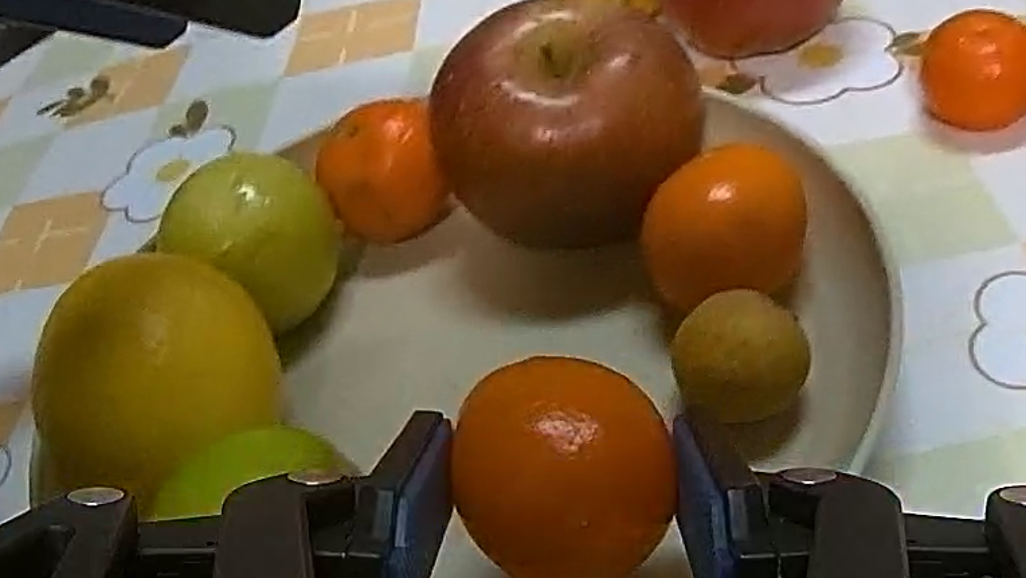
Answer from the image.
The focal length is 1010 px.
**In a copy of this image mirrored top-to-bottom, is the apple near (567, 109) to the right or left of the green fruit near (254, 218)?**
right

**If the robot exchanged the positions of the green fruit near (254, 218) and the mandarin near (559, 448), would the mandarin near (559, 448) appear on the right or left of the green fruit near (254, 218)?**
left

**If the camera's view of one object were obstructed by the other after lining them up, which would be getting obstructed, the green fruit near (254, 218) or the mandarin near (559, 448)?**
the green fruit

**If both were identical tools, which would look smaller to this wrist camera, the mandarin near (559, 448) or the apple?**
the apple

